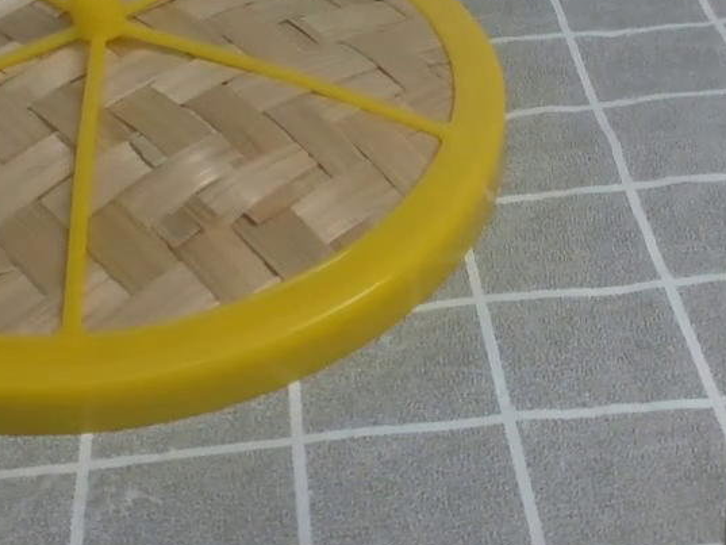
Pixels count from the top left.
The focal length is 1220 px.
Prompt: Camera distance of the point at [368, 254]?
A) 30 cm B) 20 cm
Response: A

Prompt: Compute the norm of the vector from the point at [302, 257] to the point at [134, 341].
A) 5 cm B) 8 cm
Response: A

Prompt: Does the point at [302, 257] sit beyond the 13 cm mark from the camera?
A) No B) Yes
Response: B

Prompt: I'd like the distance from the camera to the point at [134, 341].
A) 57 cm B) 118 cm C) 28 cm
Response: C

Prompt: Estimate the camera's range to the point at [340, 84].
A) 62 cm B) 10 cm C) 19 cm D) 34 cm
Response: D

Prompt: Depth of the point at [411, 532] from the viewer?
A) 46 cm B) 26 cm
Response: B

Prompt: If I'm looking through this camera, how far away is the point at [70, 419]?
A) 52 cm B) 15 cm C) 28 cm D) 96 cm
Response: C

